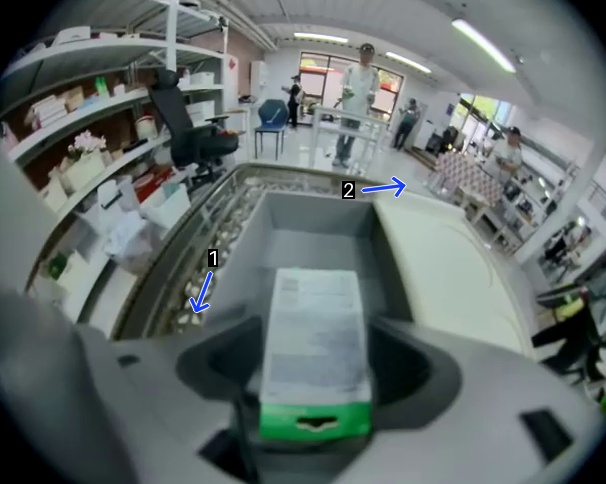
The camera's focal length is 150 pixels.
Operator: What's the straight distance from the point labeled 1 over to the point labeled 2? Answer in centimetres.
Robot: 281.1
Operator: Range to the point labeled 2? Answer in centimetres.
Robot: 211.3
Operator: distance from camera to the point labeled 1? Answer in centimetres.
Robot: 13.7
